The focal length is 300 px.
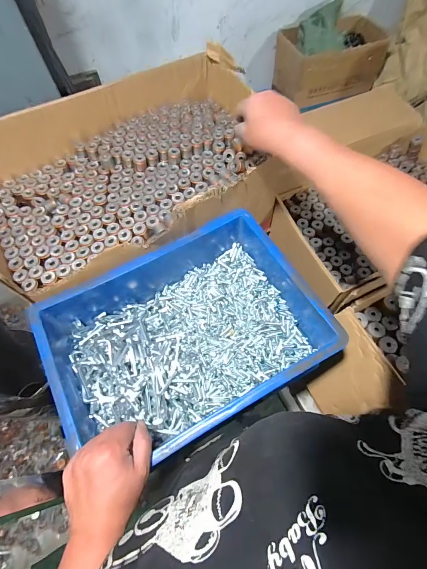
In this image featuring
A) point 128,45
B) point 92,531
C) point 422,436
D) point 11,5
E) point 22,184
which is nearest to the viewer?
point 422,436

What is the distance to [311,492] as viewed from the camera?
195mm

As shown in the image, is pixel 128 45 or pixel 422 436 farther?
pixel 128 45

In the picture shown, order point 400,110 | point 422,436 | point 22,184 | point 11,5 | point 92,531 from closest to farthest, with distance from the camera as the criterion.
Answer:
1. point 422,436
2. point 92,531
3. point 11,5
4. point 22,184
5. point 400,110

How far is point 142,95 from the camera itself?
58.4 centimetres

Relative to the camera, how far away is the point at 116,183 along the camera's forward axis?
1.811ft

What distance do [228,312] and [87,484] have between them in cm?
33.4

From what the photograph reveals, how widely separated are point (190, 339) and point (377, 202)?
0.36 m

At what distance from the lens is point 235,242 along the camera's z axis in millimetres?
594

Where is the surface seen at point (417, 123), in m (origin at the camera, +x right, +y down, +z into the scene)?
(0.519, -0.408, 0.755)

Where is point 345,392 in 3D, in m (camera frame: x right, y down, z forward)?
(0.252, 0.208, 0.553)

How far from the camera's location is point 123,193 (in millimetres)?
539

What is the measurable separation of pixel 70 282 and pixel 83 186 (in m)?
0.20

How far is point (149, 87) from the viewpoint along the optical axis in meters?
0.58

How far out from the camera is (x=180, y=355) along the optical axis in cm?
51.4

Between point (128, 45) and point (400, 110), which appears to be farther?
point (128, 45)

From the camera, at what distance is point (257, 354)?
503mm

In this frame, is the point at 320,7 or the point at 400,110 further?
the point at 320,7

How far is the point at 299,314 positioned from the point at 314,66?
3.322 feet

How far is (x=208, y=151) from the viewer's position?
0.58m

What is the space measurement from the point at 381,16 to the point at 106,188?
1387 mm

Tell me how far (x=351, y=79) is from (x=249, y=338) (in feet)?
3.77

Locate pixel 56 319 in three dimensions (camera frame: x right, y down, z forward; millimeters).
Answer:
(-262, 59, 497)
